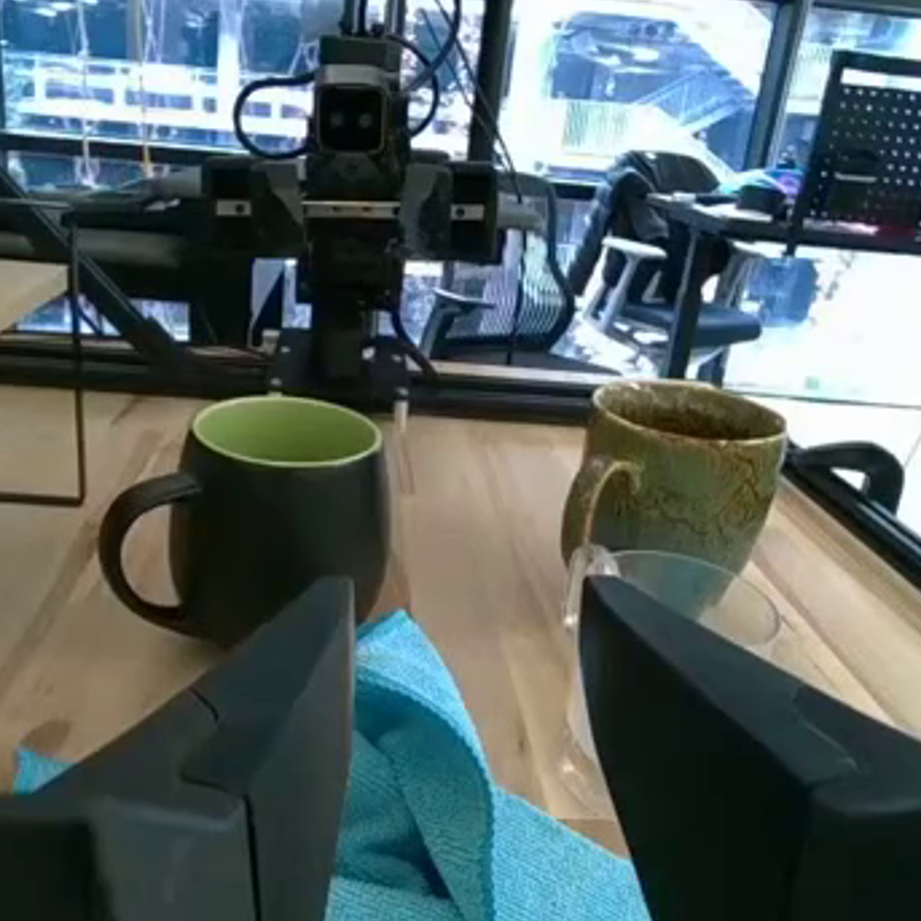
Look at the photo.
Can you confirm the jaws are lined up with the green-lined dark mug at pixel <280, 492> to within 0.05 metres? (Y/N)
N
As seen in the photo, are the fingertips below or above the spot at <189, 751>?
above
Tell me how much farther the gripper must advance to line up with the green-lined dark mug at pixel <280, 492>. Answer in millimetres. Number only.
234
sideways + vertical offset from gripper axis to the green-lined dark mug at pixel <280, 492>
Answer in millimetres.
59 left, then 80 down
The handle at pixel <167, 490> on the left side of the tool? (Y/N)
Y
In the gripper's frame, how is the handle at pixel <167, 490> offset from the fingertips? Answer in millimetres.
106 left, then 81 down, then 240 forward
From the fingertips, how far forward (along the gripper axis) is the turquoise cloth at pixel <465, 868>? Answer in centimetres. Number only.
10.1
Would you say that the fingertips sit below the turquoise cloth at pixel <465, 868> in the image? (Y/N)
N
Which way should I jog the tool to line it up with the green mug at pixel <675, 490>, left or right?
right
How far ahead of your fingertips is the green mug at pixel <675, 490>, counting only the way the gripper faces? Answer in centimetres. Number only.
30.5
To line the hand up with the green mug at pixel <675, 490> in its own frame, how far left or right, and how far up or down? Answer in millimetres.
127 right, then 108 down
